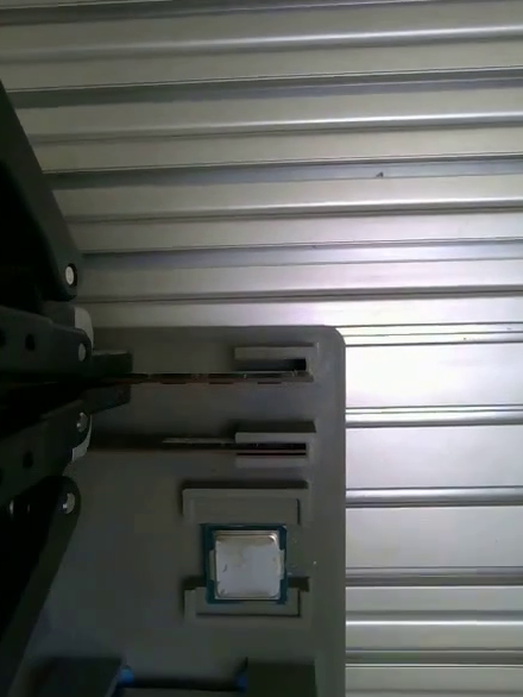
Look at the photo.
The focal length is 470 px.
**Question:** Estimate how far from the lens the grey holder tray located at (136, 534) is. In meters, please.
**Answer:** Around 0.221 metres.

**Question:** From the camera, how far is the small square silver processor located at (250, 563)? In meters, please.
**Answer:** Estimated at 0.208 metres.

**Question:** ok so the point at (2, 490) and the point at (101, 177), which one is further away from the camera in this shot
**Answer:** The point at (101, 177).

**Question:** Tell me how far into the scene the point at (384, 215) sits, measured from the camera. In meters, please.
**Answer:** 0.219 metres or so.

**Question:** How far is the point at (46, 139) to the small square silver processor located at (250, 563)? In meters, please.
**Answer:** Straight line: 0.220 metres.

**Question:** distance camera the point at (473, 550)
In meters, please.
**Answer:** I'd estimate 0.223 metres.

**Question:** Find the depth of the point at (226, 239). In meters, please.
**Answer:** The point at (226, 239) sits about 0.222 metres away.

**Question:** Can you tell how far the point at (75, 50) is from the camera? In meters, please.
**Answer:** 0.221 metres, roughly.

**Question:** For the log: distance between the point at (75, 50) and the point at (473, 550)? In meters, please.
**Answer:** About 0.306 metres, straight-line.

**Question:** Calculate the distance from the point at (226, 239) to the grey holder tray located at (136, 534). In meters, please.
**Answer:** Approximately 0.145 metres.

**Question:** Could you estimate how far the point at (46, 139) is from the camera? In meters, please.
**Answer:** I'd say 0.224 metres.

